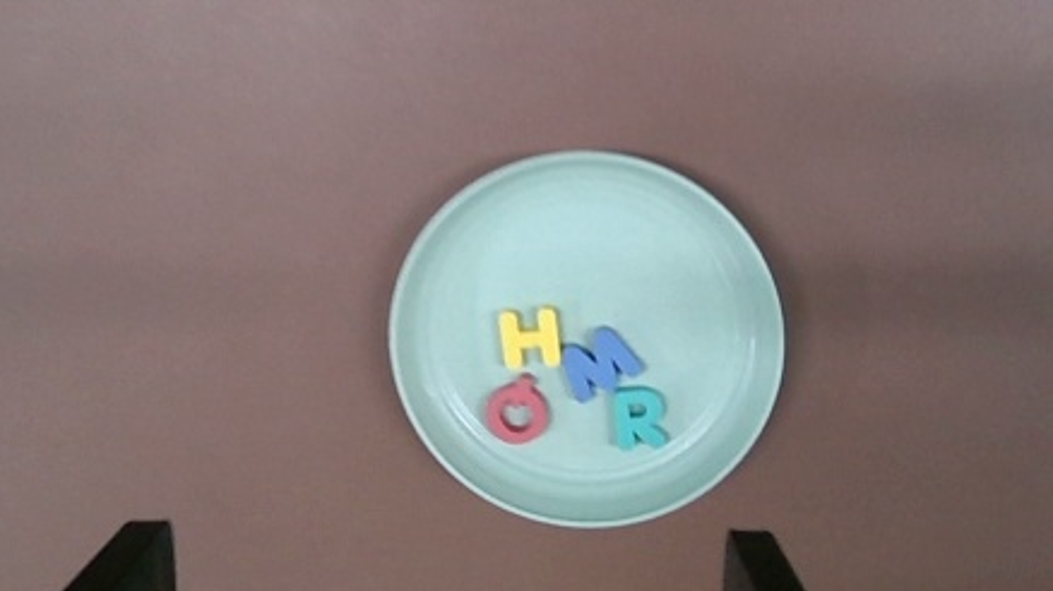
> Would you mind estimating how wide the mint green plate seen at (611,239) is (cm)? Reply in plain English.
Width-wise, the mint green plate seen at (611,239) comes in at 19.9 cm.
